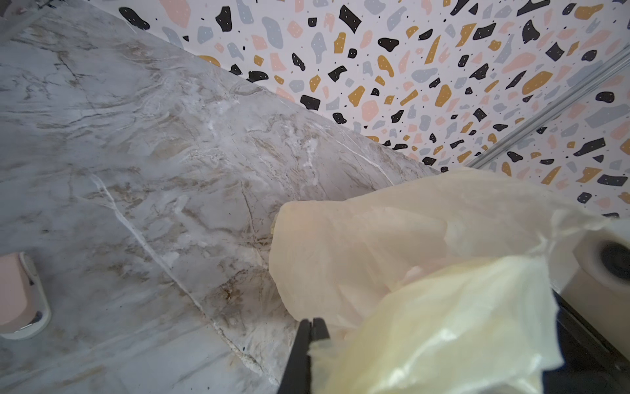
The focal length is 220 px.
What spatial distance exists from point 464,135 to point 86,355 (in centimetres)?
94.6

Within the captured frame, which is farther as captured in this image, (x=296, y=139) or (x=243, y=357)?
(x=296, y=139)

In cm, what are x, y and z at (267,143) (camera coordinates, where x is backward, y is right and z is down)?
(-44.1, -8.7, -11.5)

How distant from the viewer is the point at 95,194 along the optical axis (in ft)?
0.84

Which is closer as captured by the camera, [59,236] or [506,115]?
[59,236]

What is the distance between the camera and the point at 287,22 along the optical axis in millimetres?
463

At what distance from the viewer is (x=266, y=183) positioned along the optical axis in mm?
387

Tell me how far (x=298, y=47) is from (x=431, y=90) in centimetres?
37.6

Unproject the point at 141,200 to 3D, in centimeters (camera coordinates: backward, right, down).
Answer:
(-27.6, -21.2, -0.5)

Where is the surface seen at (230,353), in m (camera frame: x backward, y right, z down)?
(-0.244, -0.089, 0.153)

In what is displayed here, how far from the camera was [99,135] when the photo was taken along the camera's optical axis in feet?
0.95

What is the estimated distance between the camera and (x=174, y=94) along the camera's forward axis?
1.265ft

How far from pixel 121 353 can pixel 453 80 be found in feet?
2.63

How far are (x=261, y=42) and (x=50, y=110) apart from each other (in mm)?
376

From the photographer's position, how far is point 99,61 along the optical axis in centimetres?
34.5

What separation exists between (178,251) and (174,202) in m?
0.07

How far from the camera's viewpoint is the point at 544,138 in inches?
26.89

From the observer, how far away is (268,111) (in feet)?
1.62

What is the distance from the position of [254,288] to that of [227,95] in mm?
365

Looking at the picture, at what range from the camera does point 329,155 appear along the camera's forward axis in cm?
52.6

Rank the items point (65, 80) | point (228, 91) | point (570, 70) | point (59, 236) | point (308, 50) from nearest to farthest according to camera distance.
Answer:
1. point (59, 236)
2. point (65, 80)
3. point (228, 91)
4. point (308, 50)
5. point (570, 70)

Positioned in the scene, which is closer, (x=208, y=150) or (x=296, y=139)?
(x=208, y=150)

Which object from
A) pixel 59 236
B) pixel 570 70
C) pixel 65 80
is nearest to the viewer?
pixel 59 236
